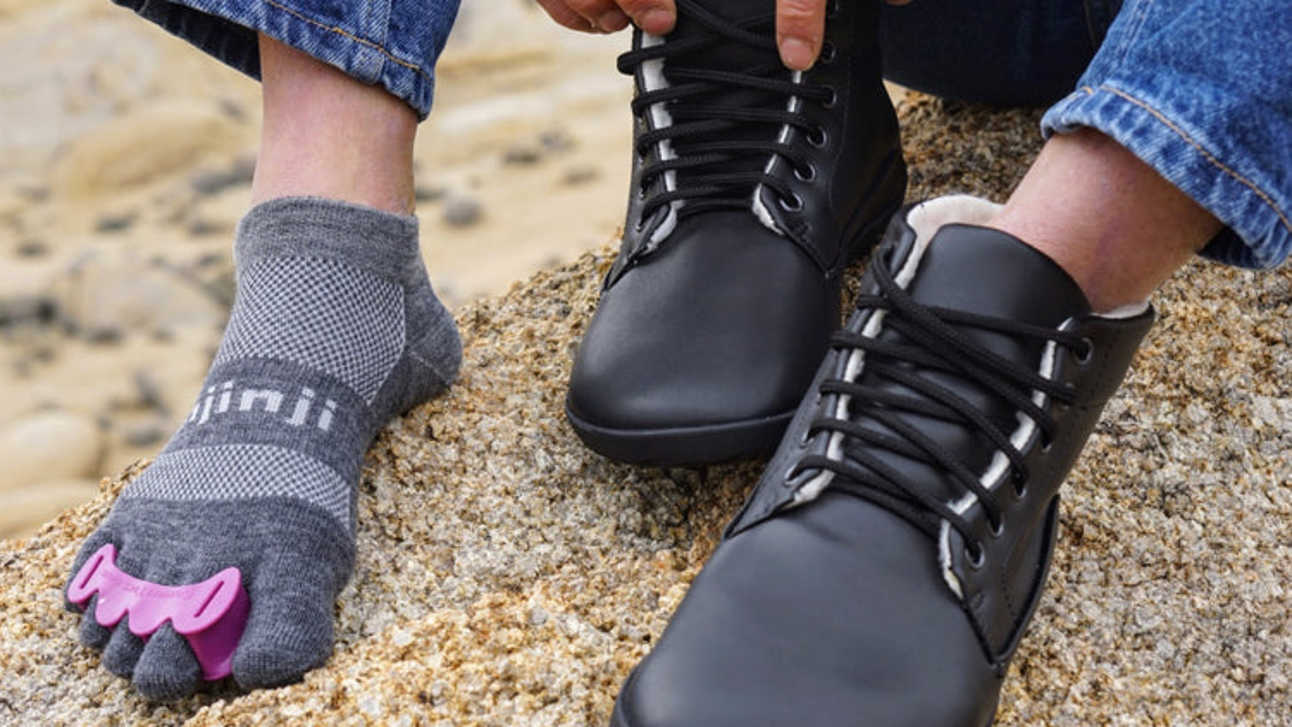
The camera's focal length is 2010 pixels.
Checking the sock cuff at [333, 236] against the boot toe box at [807, 700], the farther from the camera turns out to be the sock cuff.
The camera is separated from the gray toe sock by 68.4 centimeters.
